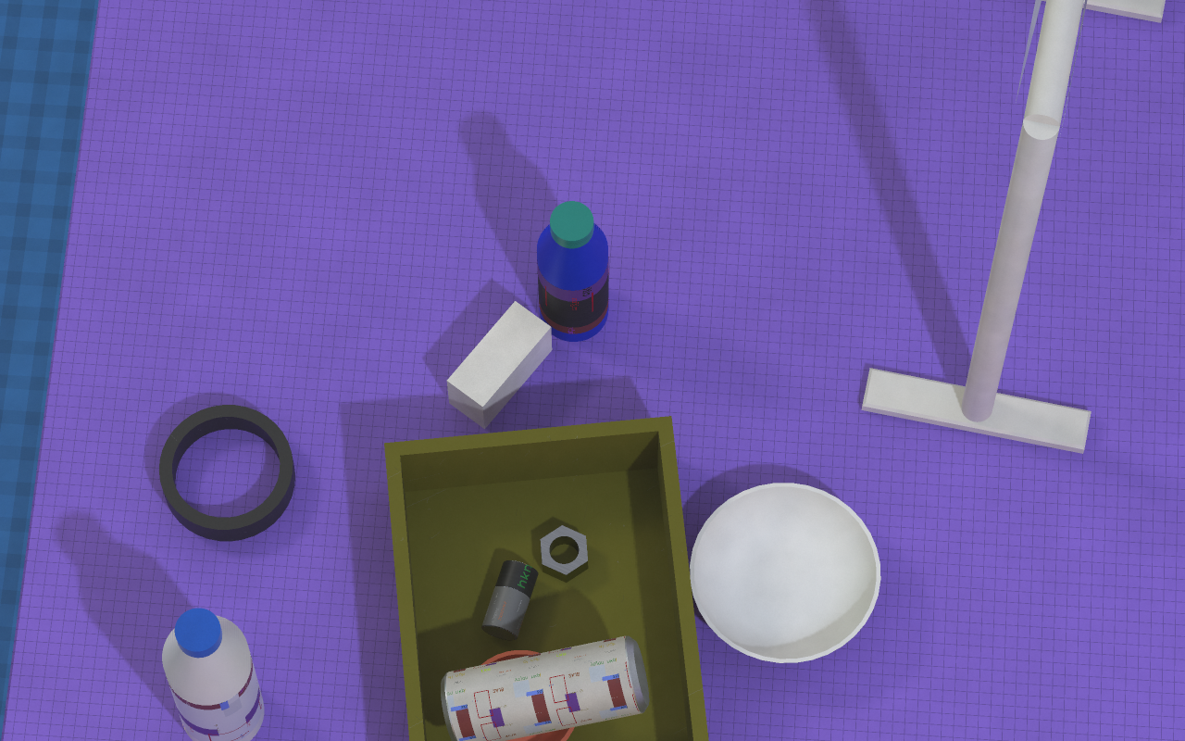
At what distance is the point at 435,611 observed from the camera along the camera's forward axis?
2.779 meters

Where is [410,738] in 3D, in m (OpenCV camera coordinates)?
(-0.122, 0.247, 2.669)

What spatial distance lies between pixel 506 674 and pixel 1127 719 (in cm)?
43.7

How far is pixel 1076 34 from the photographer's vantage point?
7.923ft

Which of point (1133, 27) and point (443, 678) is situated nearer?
point (443, 678)

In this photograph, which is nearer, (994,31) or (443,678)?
(443,678)

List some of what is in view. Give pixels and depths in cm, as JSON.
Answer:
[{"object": "block", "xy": [499, 365], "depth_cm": 280.6}, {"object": "nut", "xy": [559, 539], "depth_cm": 278.7}]

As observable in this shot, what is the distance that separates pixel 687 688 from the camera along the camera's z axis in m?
2.685

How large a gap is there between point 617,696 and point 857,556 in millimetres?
225

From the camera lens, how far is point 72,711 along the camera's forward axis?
2.756 meters

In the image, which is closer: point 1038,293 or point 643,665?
point 643,665

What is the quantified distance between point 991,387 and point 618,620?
30.6cm

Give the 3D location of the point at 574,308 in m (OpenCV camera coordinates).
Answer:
(-0.013, -0.043, 2.803)

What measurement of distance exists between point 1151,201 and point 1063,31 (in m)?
0.513

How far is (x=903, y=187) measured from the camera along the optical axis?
114.32 inches

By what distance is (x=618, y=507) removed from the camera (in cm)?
280.8

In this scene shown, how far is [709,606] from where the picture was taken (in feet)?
9.057

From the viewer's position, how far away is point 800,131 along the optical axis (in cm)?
292.2
